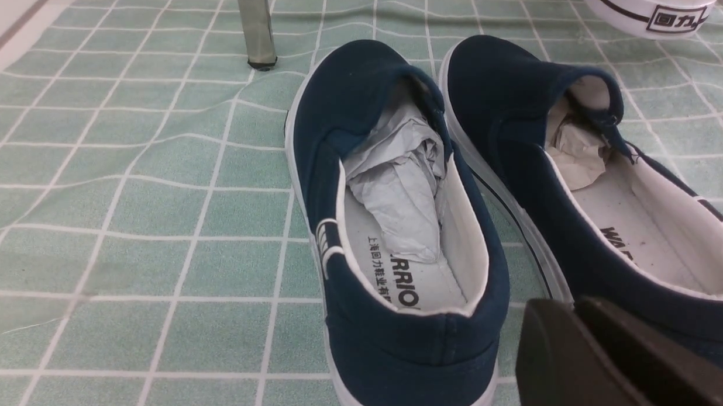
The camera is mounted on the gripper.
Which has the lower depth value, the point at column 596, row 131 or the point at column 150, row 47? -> The point at column 596, row 131.
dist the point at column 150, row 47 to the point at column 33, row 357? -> 28.5 centimeters.
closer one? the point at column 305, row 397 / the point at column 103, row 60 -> The point at column 305, row 397.
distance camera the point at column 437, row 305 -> 23.3 centimeters.
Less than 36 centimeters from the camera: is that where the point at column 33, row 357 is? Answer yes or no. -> Yes.
